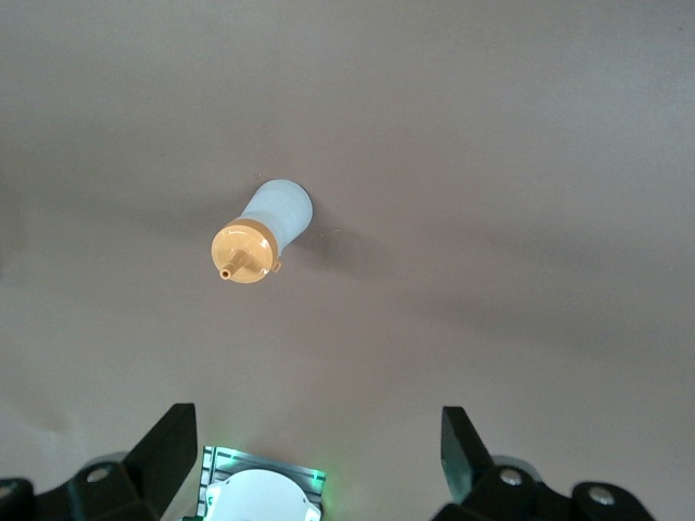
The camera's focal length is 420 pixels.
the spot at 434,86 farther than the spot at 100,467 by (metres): 0.327
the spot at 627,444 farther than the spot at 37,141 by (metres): 0.093
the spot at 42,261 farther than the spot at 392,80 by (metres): 0.115
